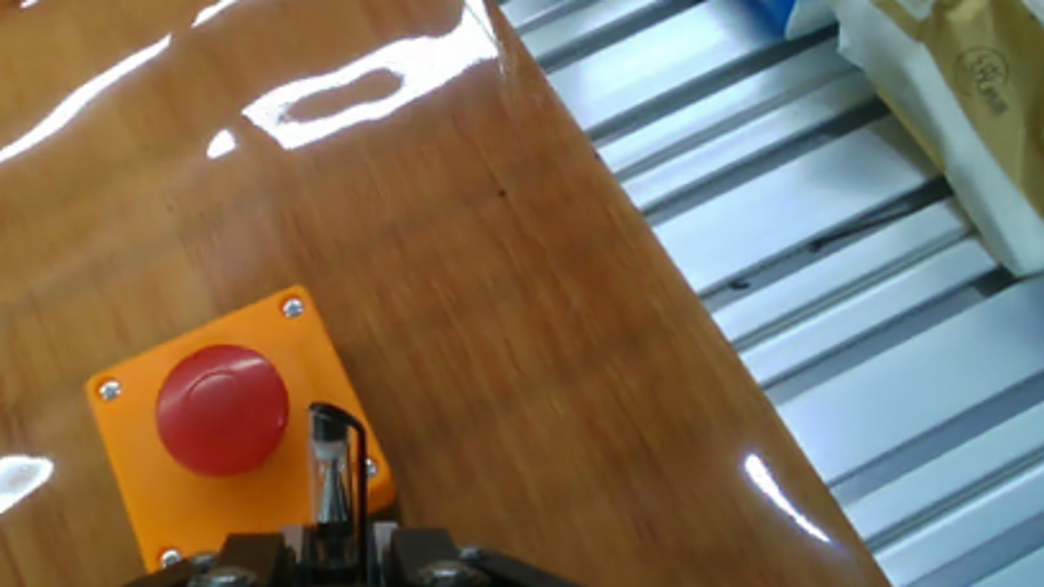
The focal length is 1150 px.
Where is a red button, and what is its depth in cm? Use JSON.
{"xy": [223, 401], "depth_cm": 33.7}
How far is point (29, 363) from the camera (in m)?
0.44
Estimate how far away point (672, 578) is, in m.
0.39
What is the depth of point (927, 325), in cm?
41.8
